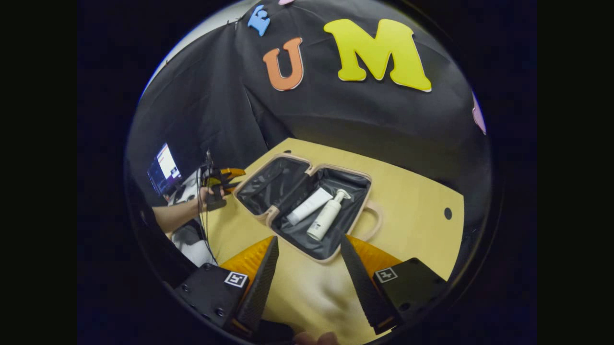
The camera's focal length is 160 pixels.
In this image, the depth of the white pump bottle at column 326, row 218 is roughly 0.421 metres.
In this image, the depth of the point at column 349, row 252 is roughly 0.117 metres.
In this image, the depth of the white tube at column 309, row 205 is roughly 0.479 metres.
In this image, the depth of the point at column 345, row 105 is roughly 0.532 metres.
In this image, the depth of the point at column 204, row 135 is roughly 0.811 metres.
In this image, the depth of the point at column 200, row 150 is roughly 0.903 metres.
